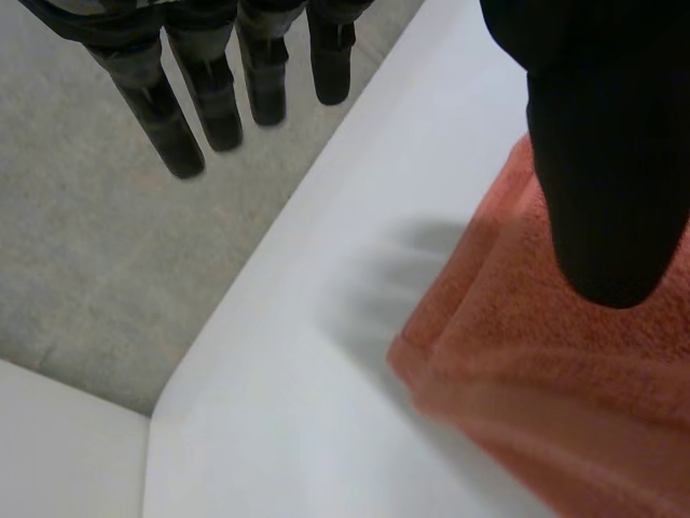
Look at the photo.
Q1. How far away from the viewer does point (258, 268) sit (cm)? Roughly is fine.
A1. 50

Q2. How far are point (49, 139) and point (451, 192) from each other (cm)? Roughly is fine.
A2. 45

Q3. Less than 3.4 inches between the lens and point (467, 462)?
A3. no

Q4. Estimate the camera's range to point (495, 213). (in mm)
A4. 204

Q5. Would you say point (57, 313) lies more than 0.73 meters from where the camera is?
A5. no

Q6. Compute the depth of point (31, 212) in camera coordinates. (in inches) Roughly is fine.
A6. 18

